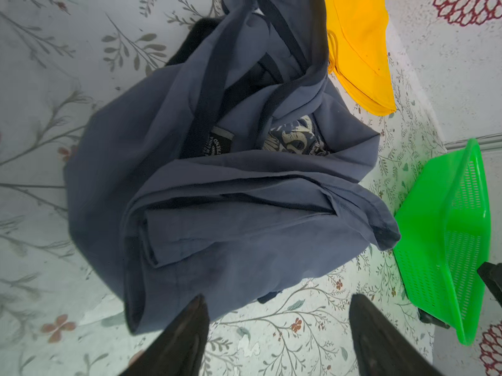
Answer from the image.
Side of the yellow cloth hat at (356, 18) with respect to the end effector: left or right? right
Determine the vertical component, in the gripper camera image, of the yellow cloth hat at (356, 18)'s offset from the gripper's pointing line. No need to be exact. up 16 centimeters
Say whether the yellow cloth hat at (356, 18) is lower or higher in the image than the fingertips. higher
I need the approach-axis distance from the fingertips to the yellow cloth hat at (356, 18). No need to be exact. 33 centimeters
